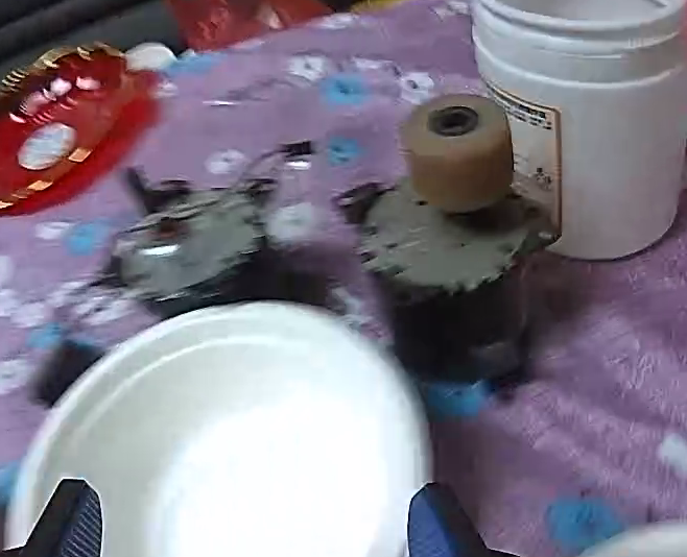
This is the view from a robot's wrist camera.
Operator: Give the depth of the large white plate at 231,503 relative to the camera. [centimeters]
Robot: About 19.7 centimeters.
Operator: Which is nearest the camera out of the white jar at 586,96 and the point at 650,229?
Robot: The white jar at 586,96.
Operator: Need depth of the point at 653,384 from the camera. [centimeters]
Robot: About 20.8 centimeters.
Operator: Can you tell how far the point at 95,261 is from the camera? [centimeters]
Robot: About 32.4 centimeters.
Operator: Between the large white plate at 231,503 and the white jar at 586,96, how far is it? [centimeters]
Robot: About 17.7 centimeters.
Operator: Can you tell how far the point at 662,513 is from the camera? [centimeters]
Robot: About 17.6 centimeters.
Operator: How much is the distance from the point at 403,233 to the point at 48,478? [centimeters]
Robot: About 14.4 centimeters.
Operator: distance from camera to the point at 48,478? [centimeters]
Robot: About 18.9 centimeters.
